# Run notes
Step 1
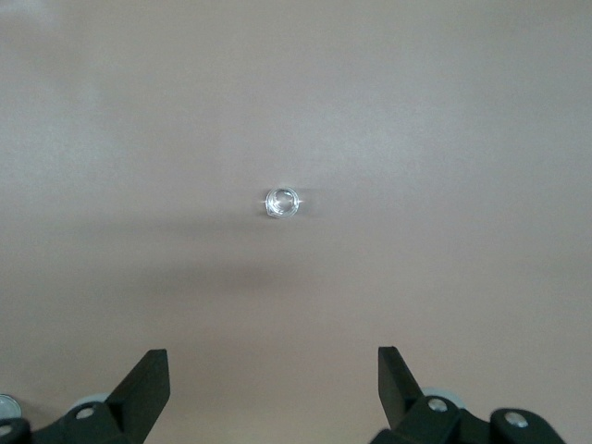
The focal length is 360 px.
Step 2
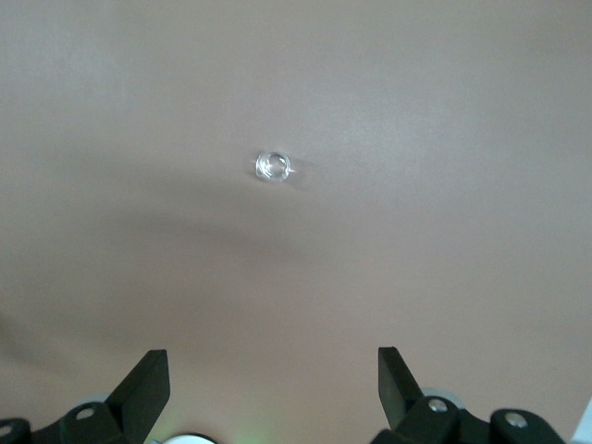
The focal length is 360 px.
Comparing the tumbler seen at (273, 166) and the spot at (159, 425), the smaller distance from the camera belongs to the tumbler seen at (273, 166).
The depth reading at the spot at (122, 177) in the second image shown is 0.60 m.
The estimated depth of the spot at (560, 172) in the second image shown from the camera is 0.58 m.
